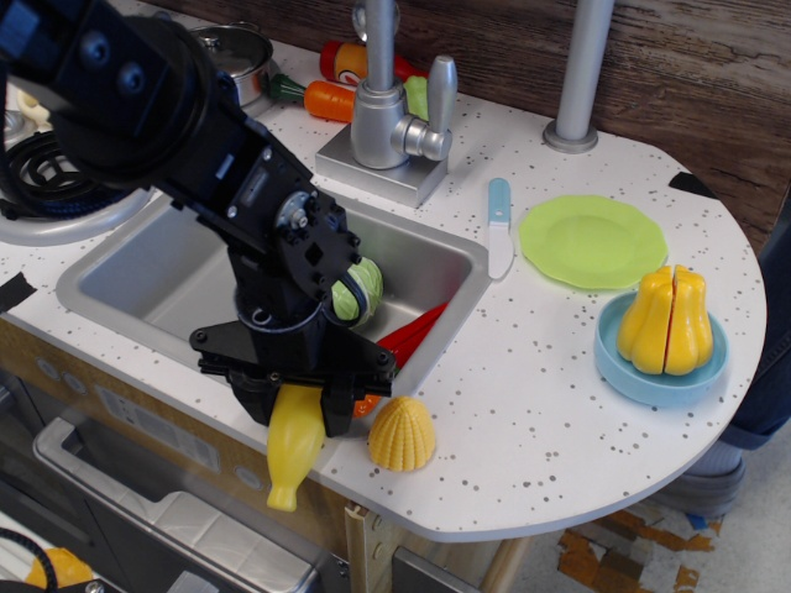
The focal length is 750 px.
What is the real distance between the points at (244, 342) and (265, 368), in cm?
1.8
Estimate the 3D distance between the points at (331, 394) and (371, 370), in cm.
2.6
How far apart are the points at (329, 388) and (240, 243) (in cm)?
10.2
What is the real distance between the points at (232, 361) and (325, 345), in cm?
4.8
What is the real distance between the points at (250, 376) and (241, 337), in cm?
2.1
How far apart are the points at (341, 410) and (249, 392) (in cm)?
4.8
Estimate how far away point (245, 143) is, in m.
0.246
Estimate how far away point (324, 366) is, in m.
0.361
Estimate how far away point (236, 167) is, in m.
0.245
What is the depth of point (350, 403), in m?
0.375
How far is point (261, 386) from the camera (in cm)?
38.1
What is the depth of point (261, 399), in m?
0.392
